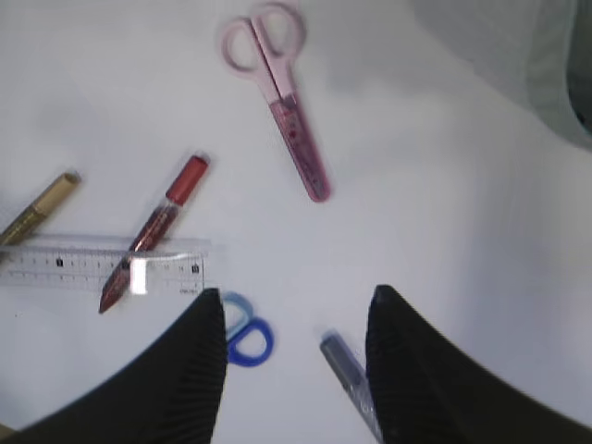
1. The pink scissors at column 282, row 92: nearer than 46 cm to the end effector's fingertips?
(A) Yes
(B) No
A
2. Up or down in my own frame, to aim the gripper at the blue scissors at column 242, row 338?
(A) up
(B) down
B
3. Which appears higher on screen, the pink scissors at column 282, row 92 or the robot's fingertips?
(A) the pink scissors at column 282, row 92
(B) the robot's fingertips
A
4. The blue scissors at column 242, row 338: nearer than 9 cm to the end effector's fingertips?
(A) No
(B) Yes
A
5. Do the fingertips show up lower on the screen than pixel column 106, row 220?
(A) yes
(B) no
A
